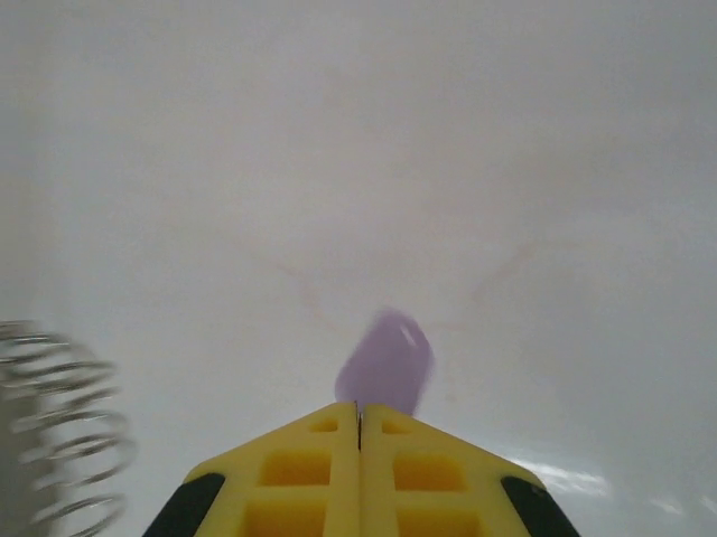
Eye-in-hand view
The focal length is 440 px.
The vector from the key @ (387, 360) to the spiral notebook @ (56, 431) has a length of ten inches.
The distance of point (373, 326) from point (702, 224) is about six inches.
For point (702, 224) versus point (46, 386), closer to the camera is point (702, 224).
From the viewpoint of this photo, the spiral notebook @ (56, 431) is twelve inches away.
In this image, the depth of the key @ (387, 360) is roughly nine inches.
